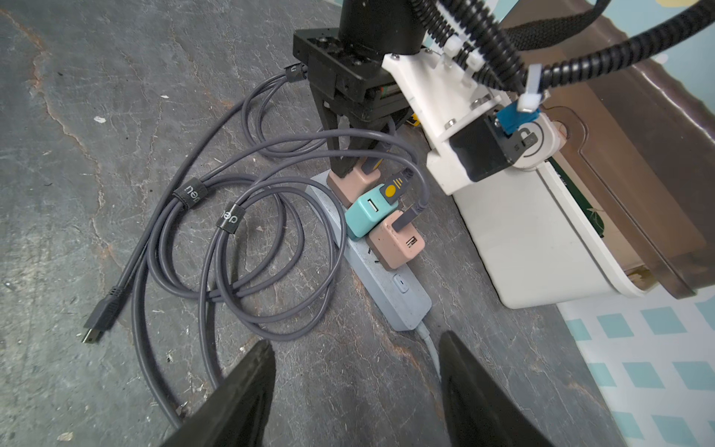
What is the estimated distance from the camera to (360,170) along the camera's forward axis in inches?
9.10

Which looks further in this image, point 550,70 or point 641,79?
point 641,79

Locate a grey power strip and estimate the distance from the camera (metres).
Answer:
[380, 282], 0.245 metres

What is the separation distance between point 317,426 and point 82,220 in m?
0.234

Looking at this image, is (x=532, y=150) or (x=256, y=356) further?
(x=532, y=150)

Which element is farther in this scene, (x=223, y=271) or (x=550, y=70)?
(x=223, y=271)

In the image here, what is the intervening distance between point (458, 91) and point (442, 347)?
13.4 centimetres

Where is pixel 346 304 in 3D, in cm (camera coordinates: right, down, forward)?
(-0.6, 8.1, 24.9)

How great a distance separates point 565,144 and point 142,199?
400mm

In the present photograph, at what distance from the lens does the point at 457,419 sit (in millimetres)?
82

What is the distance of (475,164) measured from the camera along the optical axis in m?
0.147

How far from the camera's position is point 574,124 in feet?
0.814

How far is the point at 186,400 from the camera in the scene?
0.565ft

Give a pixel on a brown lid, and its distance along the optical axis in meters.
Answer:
(641,157), 0.214 meters

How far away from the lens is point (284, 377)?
20.2cm

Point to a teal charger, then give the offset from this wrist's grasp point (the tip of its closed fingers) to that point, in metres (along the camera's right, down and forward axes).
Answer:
(365, 215), offset (0.011, -0.052, 0.124)

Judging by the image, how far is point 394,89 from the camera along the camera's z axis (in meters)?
0.167

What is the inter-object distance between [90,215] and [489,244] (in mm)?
416

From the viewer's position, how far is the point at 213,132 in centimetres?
27.0

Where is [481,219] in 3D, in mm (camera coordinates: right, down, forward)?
(177, 4, 343)
